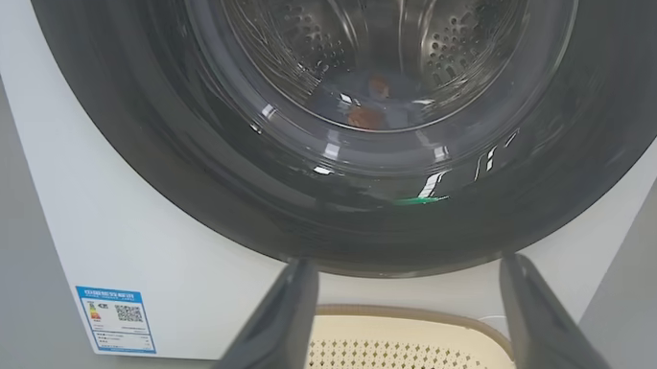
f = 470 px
What's the z-distance of the spot at pixel (323, 231) from the camera (cm)? Format: JSON
Answer:
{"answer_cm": 41.7}
depth of the spot at pixel (216, 248)
Give it in cm. Format: JSON
Answer:
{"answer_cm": 48.0}
What distance separates the spot at pixel (445, 258) from the camera (cm)? Format: JSON
Answer:
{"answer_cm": 40.6}
The spot at pixel (626, 278) further away than the spot at pixel (167, 160)? Format: JSON
Answer:
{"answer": true}
Distance from the spot at pixel (277, 180) to the spot at pixel (323, 1) (cm)? Format: JSON
Answer:
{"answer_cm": 15.1}
